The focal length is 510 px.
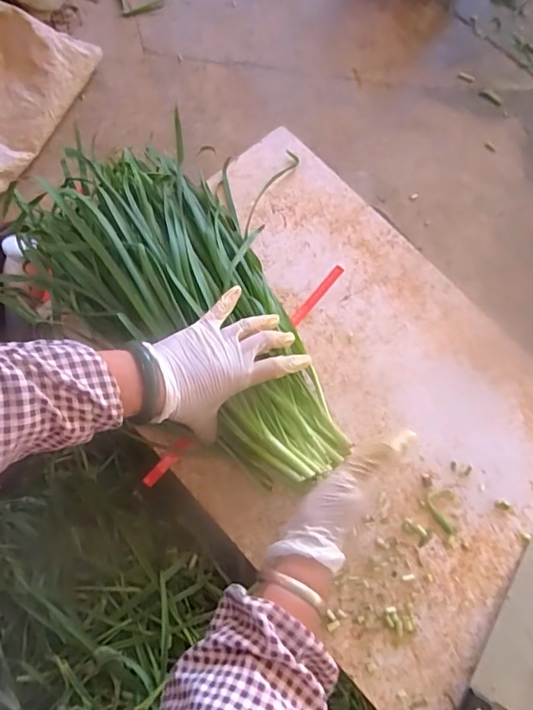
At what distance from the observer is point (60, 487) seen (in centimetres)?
63.7

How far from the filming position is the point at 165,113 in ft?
3.55

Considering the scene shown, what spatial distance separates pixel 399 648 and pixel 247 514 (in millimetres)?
201

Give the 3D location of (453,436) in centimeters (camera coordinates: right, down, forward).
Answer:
(20.3, 9.4, 61.2)

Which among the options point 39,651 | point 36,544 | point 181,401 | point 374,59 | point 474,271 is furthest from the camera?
point 374,59

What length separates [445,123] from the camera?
1192 mm

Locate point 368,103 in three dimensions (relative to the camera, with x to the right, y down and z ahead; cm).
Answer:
(20.4, -54.2, 117.0)

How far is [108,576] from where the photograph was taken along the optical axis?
529mm

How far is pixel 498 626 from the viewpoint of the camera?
1.822 ft

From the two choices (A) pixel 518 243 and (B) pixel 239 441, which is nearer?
(B) pixel 239 441

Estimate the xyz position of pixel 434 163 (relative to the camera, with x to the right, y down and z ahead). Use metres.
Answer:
(0.334, -0.397, 1.145)

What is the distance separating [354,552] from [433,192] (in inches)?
32.32

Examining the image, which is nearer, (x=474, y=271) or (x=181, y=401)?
(x=181, y=401)

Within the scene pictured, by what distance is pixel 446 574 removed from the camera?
0.56 m

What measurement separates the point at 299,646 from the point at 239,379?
0.22 metres

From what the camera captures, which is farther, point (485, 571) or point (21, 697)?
point (485, 571)

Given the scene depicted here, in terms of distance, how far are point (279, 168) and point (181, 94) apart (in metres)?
0.58

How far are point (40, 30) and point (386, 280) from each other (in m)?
0.86

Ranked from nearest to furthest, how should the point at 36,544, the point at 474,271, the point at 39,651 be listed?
the point at 39,651 < the point at 36,544 < the point at 474,271

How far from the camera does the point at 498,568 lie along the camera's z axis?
0.58 metres

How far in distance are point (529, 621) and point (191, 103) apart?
42.03 inches

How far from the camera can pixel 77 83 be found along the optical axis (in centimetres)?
101.1

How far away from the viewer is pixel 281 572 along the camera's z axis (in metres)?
0.42
